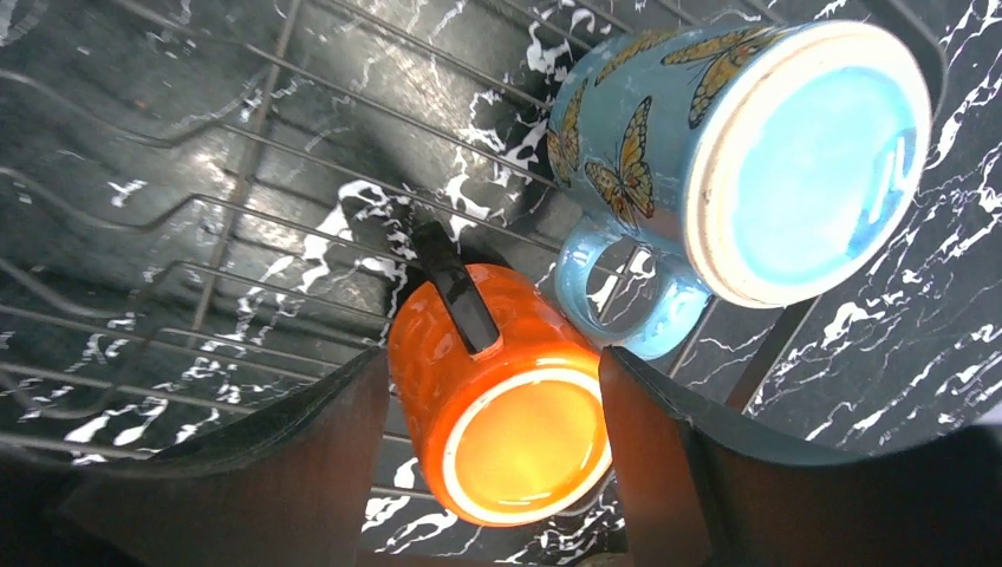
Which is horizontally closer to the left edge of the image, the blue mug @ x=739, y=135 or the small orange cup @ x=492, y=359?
The small orange cup.
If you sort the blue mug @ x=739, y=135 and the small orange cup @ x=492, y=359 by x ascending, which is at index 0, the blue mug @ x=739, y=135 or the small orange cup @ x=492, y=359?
The small orange cup.
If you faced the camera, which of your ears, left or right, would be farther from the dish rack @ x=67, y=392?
Left.
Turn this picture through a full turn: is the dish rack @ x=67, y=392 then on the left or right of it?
Left.
